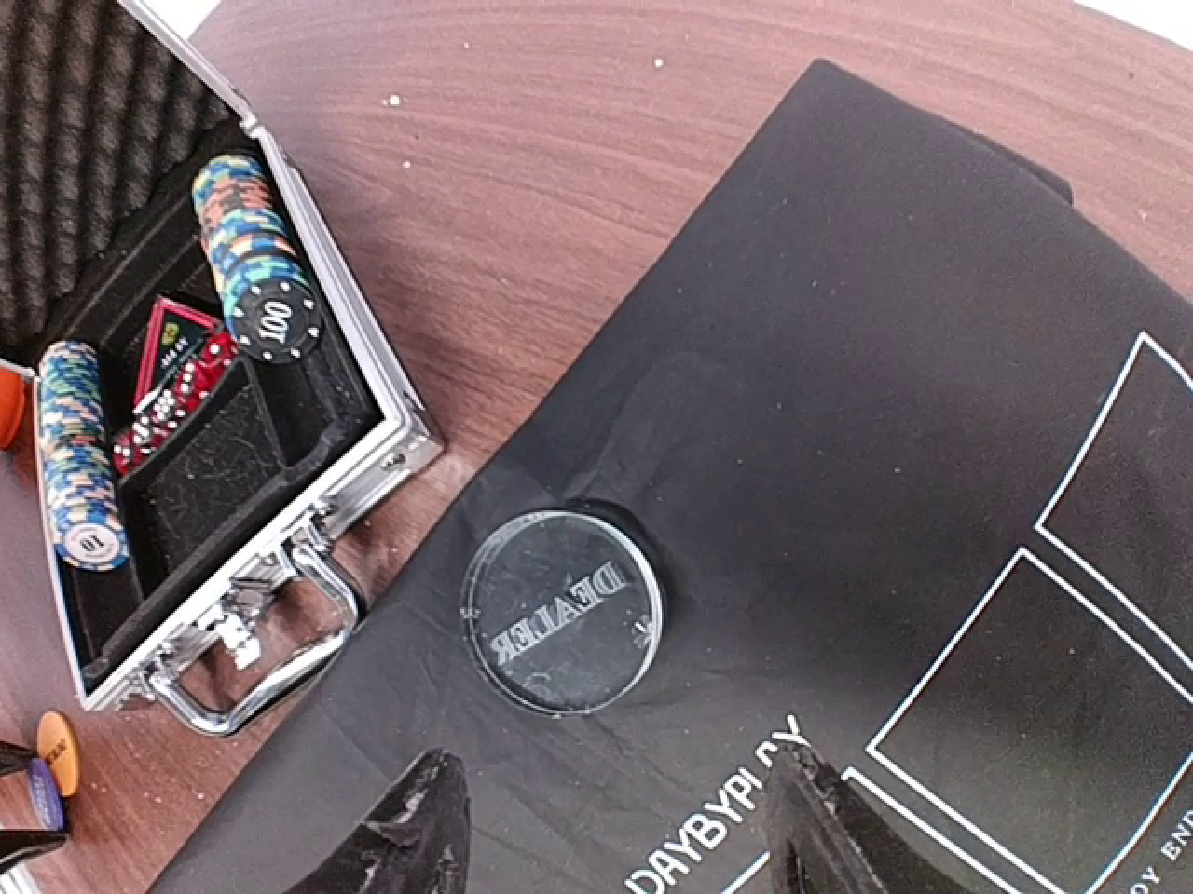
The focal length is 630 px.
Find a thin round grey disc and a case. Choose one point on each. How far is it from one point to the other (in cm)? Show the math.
Thin round grey disc: pixel (562, 613), depth ≈ 17.7 cm
Case: pixel (217, 567), depth ≈ 18.9 cm
Offset across the image ≈ 12.2 cm
Depth offset = 18.9 - 17.7 = 1.2 cm
Straight-line distance = √(offset across the image² + depth offset²) = √(12.2² + 1.2²) = 12.3 cm
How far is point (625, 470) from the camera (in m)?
0.185
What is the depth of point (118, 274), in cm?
25.4
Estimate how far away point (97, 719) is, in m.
0.228
